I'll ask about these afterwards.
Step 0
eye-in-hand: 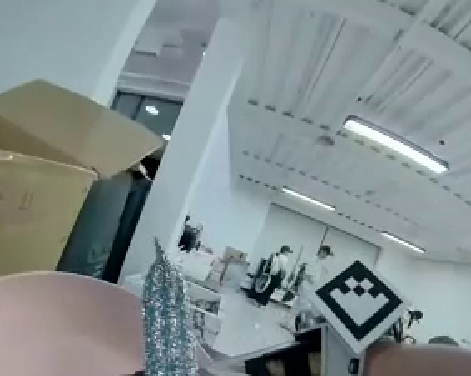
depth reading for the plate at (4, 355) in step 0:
93 mm.
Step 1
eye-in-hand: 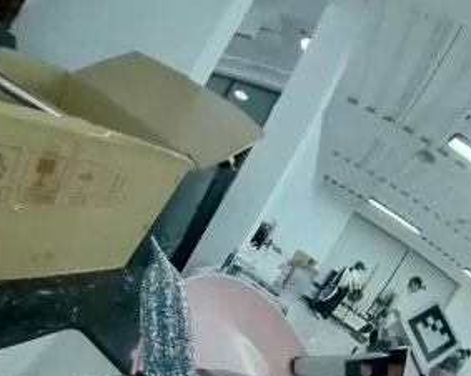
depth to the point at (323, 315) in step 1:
4734 mm.
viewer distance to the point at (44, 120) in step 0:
577 mm.
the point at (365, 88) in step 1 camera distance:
2753 mm.
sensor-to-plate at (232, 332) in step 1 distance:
224 mm.
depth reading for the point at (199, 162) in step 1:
534 mm.
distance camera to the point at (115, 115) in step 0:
710 mm.
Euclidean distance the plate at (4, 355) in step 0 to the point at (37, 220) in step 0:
336 mm.
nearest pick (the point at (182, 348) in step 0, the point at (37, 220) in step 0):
The point at (182, 348) in step 0.
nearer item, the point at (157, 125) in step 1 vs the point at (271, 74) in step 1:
The point at (157, 125) in step 1.
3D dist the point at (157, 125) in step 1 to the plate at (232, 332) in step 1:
494 mm.
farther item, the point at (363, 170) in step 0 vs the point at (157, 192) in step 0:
The point at (363, 170) in step 0.
